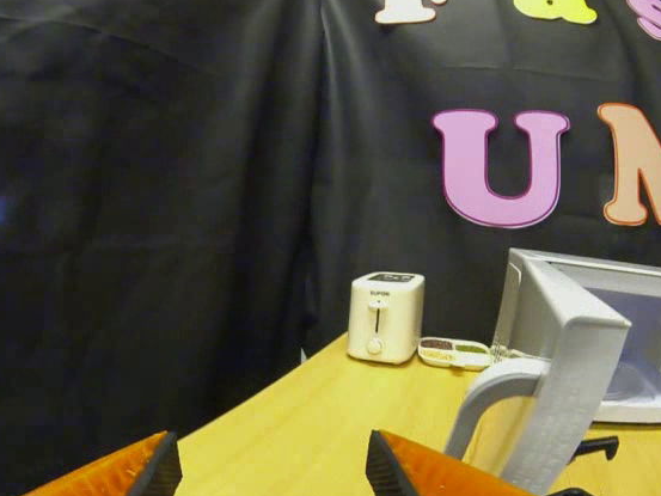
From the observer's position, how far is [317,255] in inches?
37.31

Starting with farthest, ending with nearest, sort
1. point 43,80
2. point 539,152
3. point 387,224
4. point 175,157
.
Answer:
point 387,224 > point 539,152 > point 175,157 > point 43,80

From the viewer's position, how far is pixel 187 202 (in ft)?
1.931

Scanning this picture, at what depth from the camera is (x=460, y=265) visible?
32.37 inches

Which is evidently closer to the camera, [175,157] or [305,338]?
[175,157]

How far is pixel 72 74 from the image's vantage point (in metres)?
0.378

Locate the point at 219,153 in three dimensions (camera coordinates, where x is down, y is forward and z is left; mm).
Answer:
(-195, 644, 194)

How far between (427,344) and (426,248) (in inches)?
9.81

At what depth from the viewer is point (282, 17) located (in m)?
0.824

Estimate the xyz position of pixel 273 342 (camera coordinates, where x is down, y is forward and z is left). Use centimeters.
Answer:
(24.7, 84.7, 12.9)

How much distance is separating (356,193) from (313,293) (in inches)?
12.08

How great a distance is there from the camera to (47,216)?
0.378m

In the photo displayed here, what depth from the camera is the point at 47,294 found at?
0.380m

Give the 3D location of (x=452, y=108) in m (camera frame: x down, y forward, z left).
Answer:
(-0.372, 0.819, -0.296)

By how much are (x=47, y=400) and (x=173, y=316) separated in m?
0.258

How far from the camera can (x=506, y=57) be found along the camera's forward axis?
74.3 cm

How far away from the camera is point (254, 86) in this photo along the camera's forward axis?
0.712 m

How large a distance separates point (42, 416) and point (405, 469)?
0.504 metres

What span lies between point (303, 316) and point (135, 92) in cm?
71.9

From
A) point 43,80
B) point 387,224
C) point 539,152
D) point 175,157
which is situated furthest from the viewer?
point 387,224

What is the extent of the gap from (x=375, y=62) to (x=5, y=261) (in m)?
0.963

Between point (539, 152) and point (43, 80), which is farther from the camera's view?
point (539, 152)

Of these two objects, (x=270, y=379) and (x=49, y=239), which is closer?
(x=49, y=239)
